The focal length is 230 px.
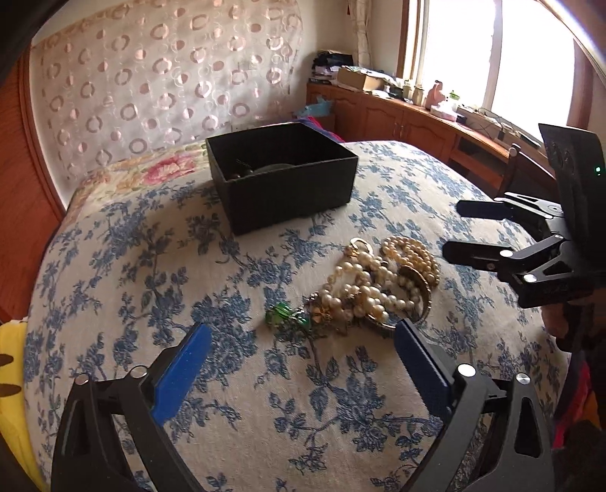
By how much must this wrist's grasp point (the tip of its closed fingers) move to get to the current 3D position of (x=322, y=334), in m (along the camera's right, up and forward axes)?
(0.014, -0.016, 0.017)

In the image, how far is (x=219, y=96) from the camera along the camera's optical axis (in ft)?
4.977

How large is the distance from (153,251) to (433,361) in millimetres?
229

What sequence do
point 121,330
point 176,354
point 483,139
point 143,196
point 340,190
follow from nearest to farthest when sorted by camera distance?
1. point 176,354
2. point 121,330
3. point 340,190
4. point 143,196
5. point 483,139

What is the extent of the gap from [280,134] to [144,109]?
1852 mm

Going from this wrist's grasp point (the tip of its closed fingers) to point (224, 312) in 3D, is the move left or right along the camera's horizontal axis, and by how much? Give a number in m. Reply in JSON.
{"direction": "left", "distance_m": 0.055}

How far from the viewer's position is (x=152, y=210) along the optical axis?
232mm

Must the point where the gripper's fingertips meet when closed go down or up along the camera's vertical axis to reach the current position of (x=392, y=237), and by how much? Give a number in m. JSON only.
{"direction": "up", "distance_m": 0.053}

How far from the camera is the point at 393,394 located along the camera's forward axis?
0.119m

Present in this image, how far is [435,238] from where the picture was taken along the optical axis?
21.7 cm

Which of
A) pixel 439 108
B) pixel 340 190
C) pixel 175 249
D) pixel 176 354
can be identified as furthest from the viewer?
pixel 439 108

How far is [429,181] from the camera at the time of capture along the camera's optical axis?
30.8 centimetres

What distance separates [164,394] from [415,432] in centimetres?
13.7

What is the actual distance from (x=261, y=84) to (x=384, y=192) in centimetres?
199.2

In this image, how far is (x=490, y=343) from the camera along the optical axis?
13.6 cm

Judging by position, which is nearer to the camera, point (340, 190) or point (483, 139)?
point (340, 190)

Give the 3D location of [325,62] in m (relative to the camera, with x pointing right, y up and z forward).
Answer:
(0.205, 1.745, 1.530)

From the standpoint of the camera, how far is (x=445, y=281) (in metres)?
0.180

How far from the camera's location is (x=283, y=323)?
0.151 m

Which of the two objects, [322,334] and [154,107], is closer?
[322,334]

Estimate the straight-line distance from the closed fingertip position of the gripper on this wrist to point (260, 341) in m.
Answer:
0.035

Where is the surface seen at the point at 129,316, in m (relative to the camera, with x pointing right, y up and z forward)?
(-0.137, -0.047, 0.143)

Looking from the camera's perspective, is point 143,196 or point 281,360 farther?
point 143,196

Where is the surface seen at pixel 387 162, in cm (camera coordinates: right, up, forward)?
(13.7, 15.3, 33.5)

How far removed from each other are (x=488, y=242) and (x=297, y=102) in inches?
87.18

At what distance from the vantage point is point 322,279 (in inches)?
6.99

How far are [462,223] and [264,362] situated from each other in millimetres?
272
